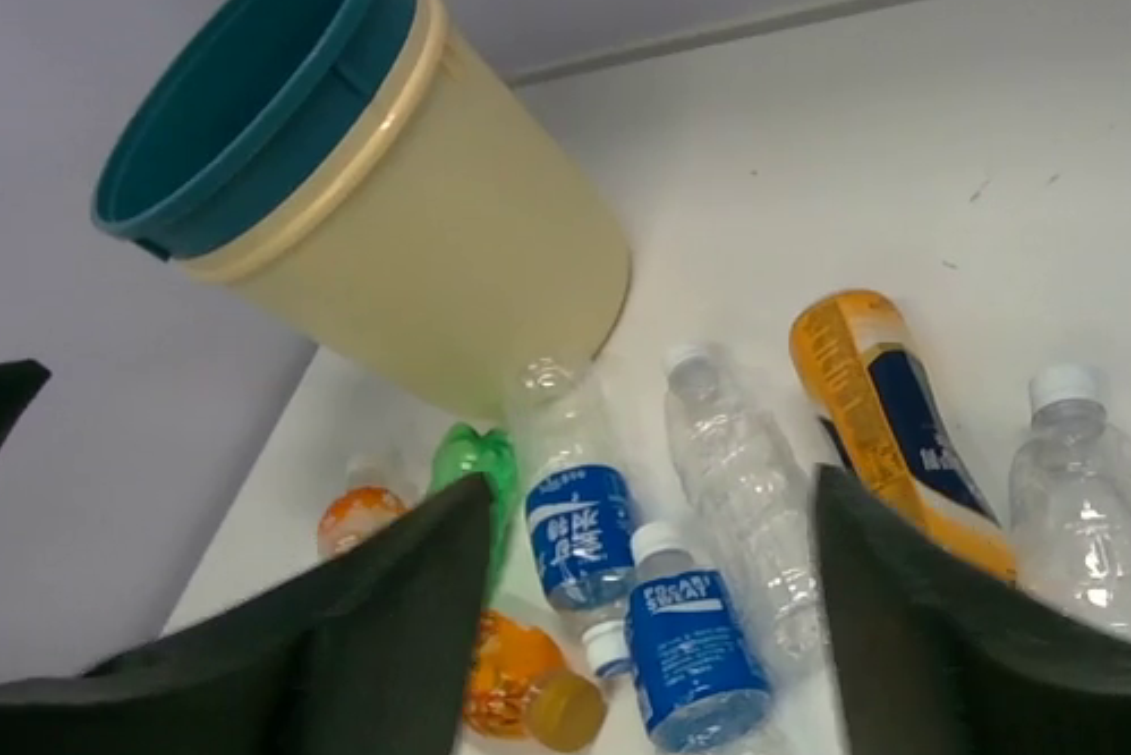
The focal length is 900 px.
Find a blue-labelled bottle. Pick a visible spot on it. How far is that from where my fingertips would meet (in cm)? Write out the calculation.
Where the fingertips would meet: pixel (652, 485), depth ≈ 14.9 cm
Blue-labelled bottle: pixel (692, 658), depth ≈ 42.1 cm
Ahead = object depth - fingertip depth = 42.1 - 14.9 = 27.2 cm
Right of the fingertips ≈ 0.9 cm
Down from the fingertips ≈ 11.7 cm
Straight-line distance = √(ahead² + right² + down²) = √(27.2² + 0.9² + 11.7²) = 29.6 cm
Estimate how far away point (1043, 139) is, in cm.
53.5
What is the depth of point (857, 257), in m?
0.57
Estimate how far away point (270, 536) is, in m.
0.77
